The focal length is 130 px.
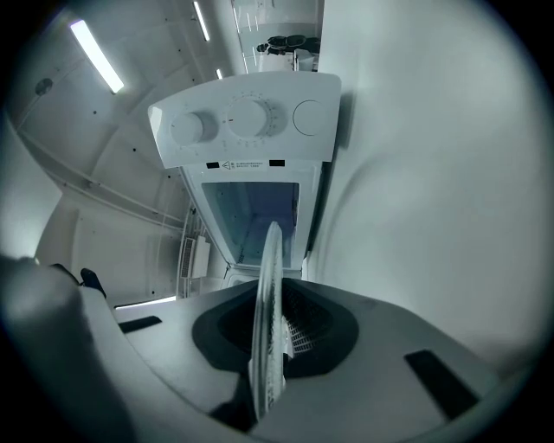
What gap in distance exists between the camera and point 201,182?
207 millimetres

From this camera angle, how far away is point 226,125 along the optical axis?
11.9cm

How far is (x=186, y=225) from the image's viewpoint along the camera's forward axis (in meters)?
2.580

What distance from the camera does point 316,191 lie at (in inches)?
8.03

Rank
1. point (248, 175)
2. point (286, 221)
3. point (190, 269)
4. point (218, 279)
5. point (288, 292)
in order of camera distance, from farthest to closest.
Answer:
point (218, 279) → point (190, 269) → point (286, 221) → point (248, 175) → point (288, 292)

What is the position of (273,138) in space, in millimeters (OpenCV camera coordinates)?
(-6, -87, 127)

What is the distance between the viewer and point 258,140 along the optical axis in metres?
0.130

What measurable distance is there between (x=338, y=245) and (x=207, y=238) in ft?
11.775

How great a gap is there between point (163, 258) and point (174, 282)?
2.247 feet

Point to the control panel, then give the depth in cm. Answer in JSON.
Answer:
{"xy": [247, 117], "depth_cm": 10.2}

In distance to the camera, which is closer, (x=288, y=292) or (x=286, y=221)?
(x=288, y=292)

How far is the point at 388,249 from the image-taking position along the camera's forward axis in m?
0.071

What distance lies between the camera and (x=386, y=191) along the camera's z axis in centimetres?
7.4

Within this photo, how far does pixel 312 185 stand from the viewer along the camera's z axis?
19.7cm

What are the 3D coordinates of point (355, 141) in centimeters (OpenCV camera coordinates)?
(7.9, -7.9, 11.1)

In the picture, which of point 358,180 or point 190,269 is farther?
point 190,269

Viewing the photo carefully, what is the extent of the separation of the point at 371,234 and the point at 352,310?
0.061 m

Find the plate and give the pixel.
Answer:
(267, 312)

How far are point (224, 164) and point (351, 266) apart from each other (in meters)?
0.217
